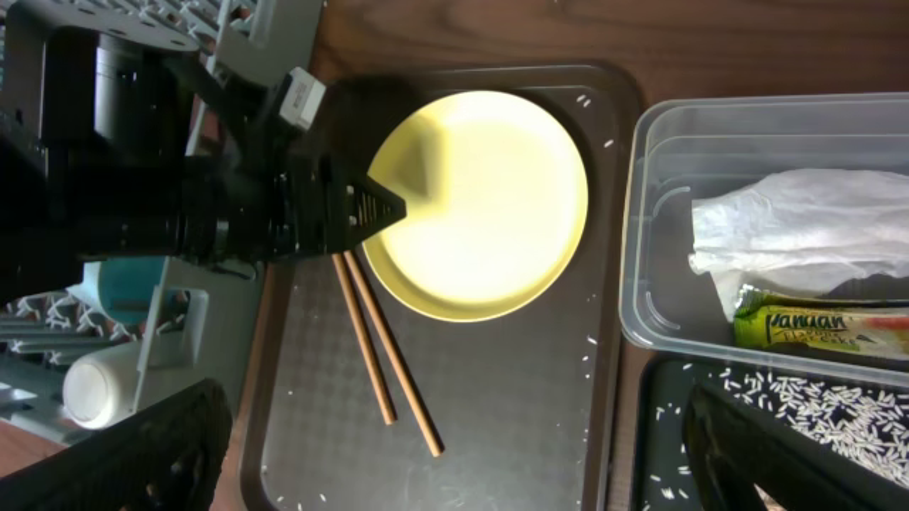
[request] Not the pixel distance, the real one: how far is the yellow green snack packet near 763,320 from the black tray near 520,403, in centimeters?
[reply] The yellow green snack packet near 763,320 and the black tray near 520,403 are 16.7 cm apart.
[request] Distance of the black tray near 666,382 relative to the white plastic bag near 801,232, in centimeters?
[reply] The vector from the white plastic bag near 801,232 to the black tray near 666,382 has a length of 12.4 cm.
